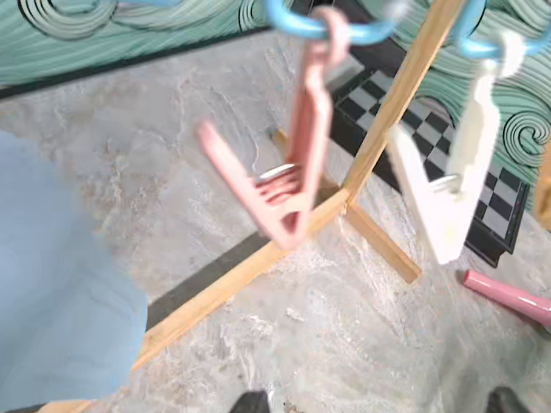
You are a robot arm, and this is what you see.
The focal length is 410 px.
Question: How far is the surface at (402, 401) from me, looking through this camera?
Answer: roughly 43.2cm

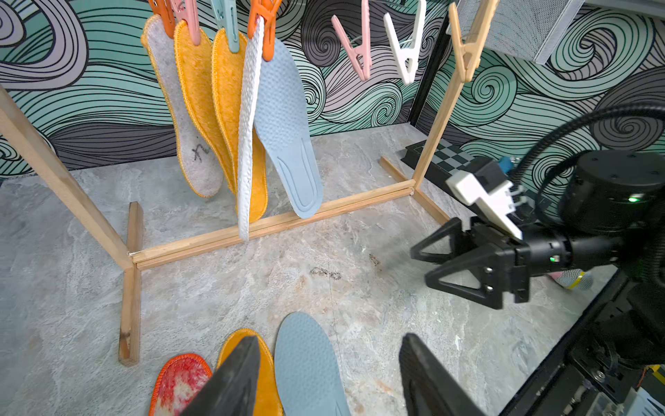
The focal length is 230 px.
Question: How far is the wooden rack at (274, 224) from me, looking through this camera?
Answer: roughly 44.5cm

